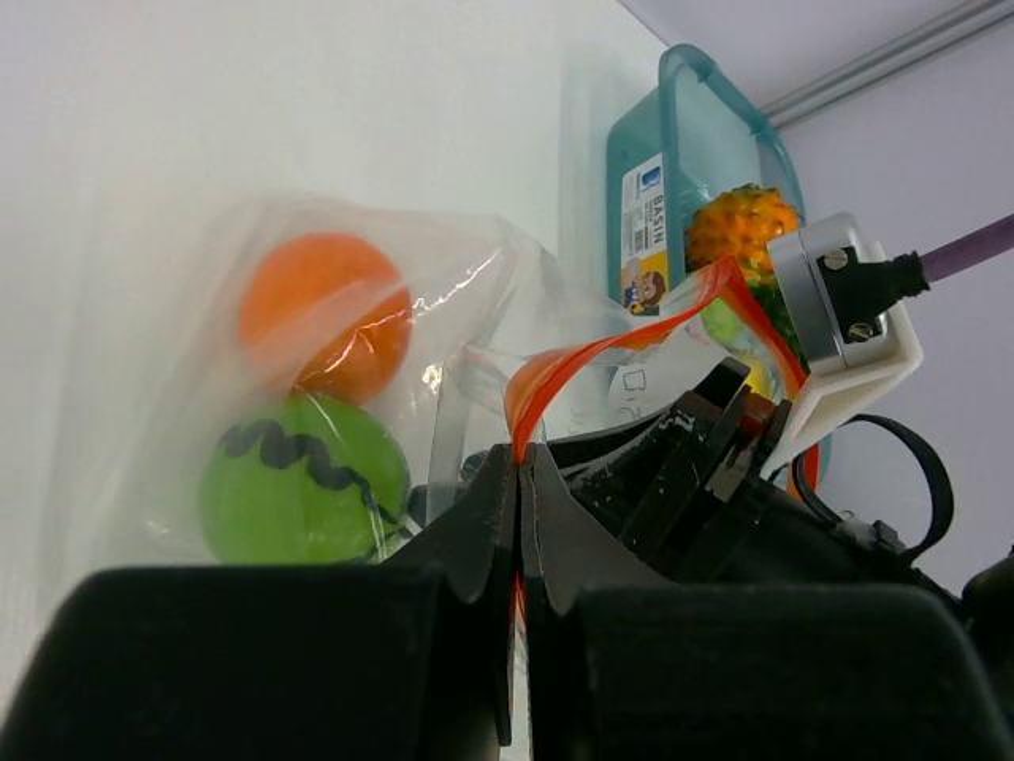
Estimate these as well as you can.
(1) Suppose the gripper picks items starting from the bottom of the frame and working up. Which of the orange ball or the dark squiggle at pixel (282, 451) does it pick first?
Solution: The dark squiggle
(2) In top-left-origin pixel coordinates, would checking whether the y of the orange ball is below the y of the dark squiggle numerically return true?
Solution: Yes
